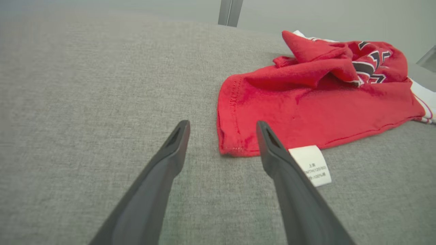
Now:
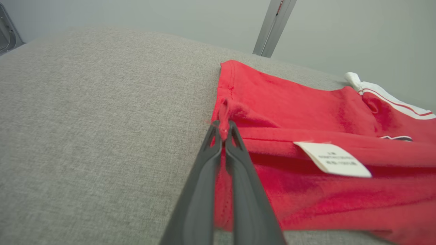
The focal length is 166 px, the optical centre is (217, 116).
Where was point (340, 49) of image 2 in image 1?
[298, 16]
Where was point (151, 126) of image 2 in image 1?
[97, 78]
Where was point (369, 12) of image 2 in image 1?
out of view
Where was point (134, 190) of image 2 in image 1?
[80, 124]
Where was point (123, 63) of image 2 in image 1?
[71, 34]
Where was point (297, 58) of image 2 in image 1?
[260, 30]
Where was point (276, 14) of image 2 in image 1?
out of view
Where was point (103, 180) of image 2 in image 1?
[52, 120]
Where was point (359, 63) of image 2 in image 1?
[317, 29]
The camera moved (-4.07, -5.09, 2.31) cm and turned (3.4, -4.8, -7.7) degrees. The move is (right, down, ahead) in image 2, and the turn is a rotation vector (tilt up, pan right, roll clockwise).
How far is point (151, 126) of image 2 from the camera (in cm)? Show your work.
Same point in image 1: (97, 78)
Lens distortion: small
Without the rotation = (97, 78) rotated by (-3.4, 4.8, 7.7) degrees = (123, 76)
Shift in y = 76 − 126 = -50 px
Pixels from centre = 76 − 116 = -40 px
Depth = (focal length × move down − pixels from centre × move ahead) / shift = (166 × (-5.09) − (-40) × 2.31) / (-50) = (-844.94 − (-92.4)) / (-50) = -752.54 / (-50) = 15.1 cm
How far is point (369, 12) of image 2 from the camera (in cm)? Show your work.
Same point in image 1: out of view, so can't triangulate
Estimated depth ≈ 48.0 cm
